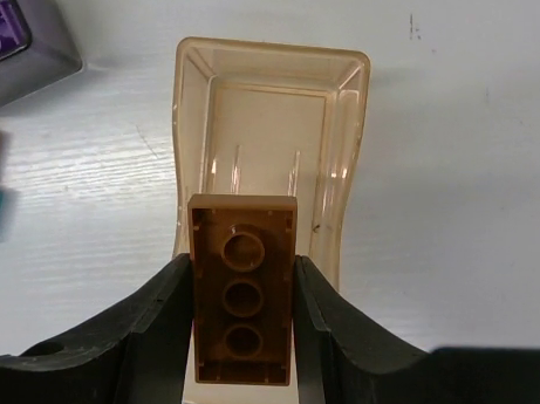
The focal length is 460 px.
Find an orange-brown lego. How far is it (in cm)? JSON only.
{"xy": [241, 233], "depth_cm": 12.8}
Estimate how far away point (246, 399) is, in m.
0.207
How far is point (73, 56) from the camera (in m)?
0.243
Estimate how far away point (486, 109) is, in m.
0.249
